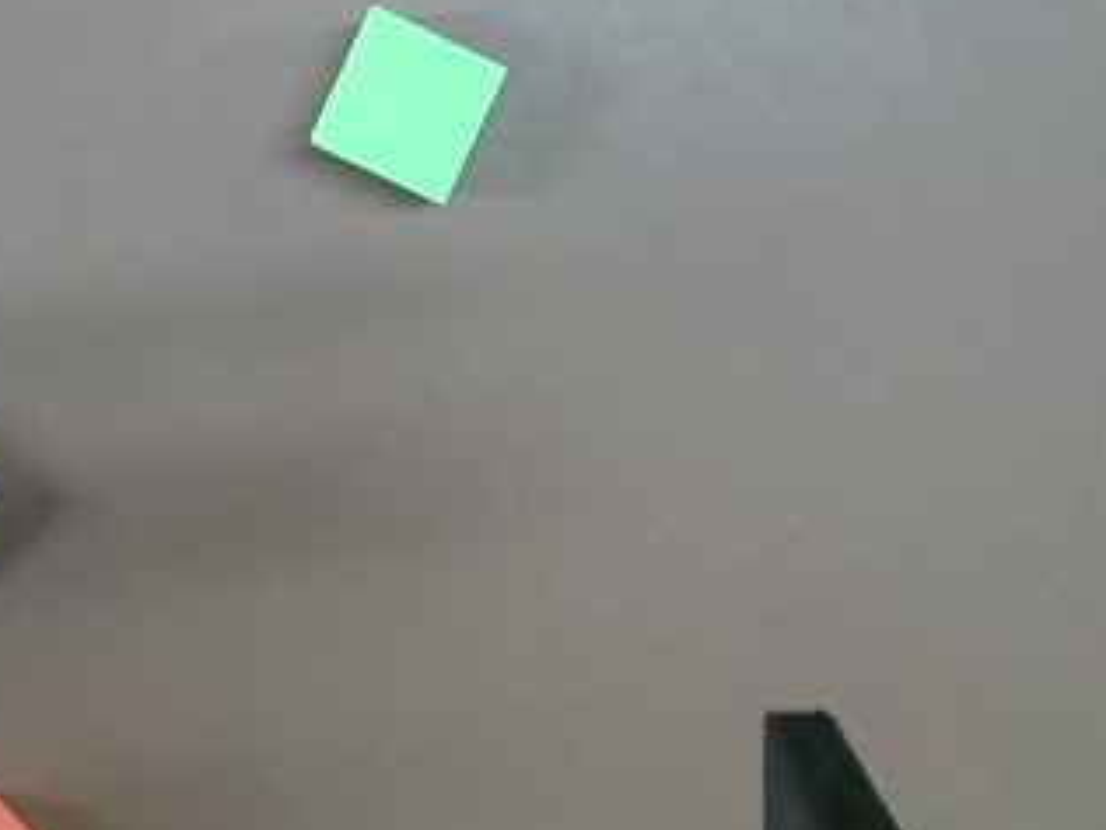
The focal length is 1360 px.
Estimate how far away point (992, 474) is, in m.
0.616
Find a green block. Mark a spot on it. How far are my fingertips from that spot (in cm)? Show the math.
Where the fingertips would meet: pixel (371, 733), depth ≈ 16.4 cm
Green block: pixel (411, 106), depth ≈ 54.0 cm
Ahead = object depth − fingertip depth = 54.0 − 16.4 = 37.6 cm
Right of the fingertips ≈ -0.9 cm
Down from the fingertips ≈ -11.3 cm
Total distance = √(ahead² + right² + down²) = √(37.6² + (-0.9)² + (-11.3)²) = 39.3 cm
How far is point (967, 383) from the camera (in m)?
0.612
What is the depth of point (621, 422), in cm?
61.4
